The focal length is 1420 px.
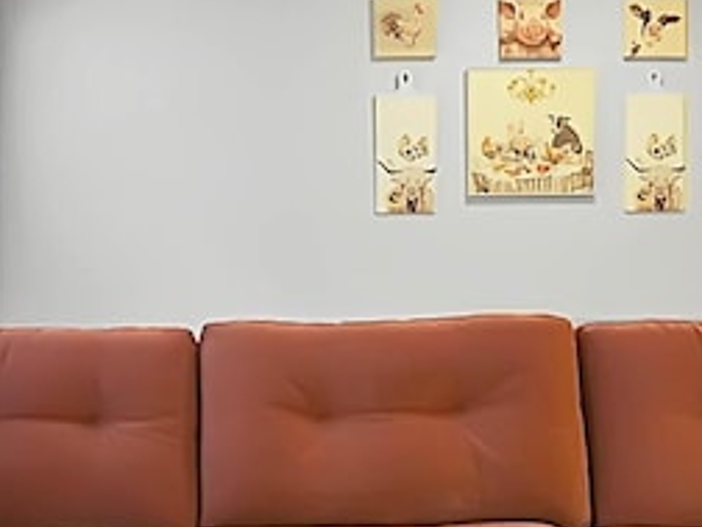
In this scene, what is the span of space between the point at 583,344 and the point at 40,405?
1120 mm

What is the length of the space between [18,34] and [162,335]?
12.7 ft

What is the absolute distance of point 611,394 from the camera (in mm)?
2894

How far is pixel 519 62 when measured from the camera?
656 cm

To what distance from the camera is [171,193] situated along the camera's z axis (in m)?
6.55

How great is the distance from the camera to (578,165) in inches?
258

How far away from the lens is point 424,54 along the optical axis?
6536mm

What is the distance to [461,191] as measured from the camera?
656 cm

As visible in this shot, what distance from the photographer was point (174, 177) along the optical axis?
6547 millimetres

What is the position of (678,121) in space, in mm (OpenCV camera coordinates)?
(1501, -648, 6587)

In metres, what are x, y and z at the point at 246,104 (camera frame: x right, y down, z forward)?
(-0.48, -0.72, 6.55)

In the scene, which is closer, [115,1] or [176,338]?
[176,338]

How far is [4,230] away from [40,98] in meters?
0.62

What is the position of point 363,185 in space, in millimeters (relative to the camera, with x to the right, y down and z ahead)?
(57, -355, 6566)

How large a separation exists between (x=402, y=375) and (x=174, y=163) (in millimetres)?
3827

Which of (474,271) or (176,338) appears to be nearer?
(176,338)

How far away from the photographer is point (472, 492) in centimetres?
281

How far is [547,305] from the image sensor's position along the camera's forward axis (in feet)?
21.7

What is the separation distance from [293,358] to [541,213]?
3837mm

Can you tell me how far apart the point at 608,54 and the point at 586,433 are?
156 inches
